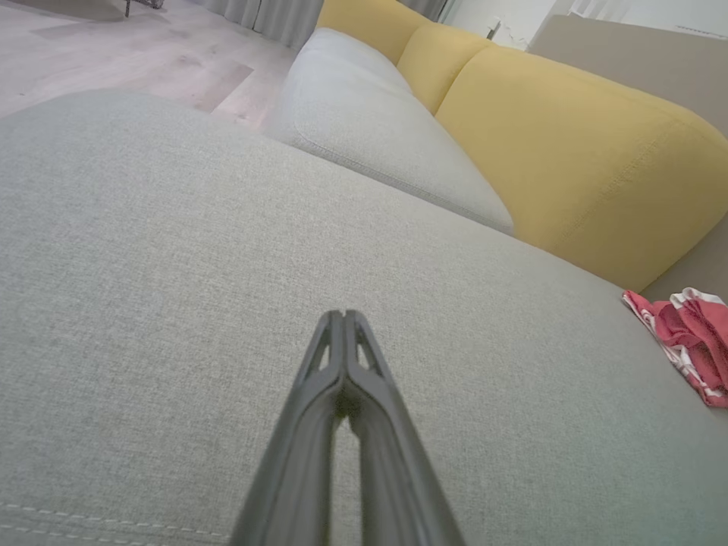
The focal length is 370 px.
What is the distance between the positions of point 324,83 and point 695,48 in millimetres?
1009

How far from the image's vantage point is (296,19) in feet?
11.120

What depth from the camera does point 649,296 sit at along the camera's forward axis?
2.954 feet

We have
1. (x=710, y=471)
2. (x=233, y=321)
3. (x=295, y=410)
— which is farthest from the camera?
(x=710, y=471)

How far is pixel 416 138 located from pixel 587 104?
395 millimetres

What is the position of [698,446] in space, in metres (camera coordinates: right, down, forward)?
(0.347, 0.179, 0.378)

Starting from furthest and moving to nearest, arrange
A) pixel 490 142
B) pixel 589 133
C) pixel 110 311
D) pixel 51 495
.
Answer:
pixel 490 142, pixel 589 133, pixel 110 311, pixel 51 495

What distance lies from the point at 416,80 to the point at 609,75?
1.049 meters

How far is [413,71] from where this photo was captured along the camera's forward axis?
2214 mm

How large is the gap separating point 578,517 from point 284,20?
13.407ft

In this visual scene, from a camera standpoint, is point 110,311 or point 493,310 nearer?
point 110,311

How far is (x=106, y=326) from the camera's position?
0.630ft

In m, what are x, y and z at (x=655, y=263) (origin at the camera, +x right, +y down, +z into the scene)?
(0.650, -0.021, 0.847)

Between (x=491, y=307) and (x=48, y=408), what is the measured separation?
0.351m

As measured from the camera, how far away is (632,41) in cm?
124.4

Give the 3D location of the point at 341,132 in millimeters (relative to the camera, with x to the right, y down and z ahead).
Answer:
(-44, -274, 732)

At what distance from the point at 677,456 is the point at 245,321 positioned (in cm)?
41.9

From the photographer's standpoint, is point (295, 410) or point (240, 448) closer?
point (295, 410)

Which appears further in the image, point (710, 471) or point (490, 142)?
point (490, 142)

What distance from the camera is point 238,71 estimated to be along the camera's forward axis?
2102 millimetres

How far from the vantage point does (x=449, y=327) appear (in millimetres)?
321

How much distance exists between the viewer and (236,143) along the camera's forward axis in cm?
42.7

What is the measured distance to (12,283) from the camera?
0.606 feet
